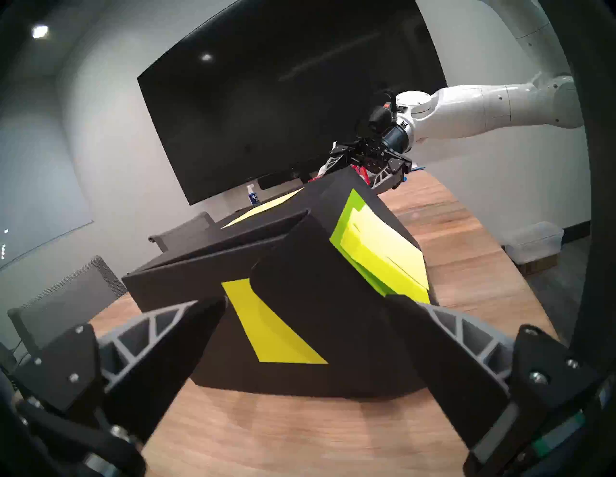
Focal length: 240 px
Is it the point at (408, 20) or the point at (192, 312) that's farther from the camera?
Answer:
the point at (408, 20)
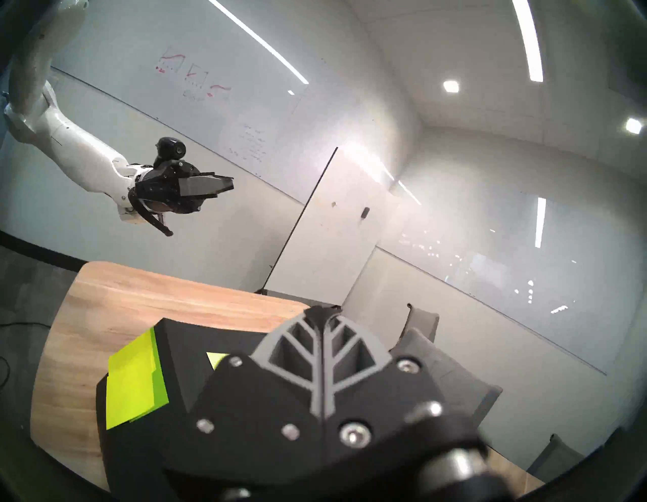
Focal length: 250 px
Is it the point at (346, 111) or the point at (369, 147) that's farther from the camera?
Answer:
the point at (369, 147)
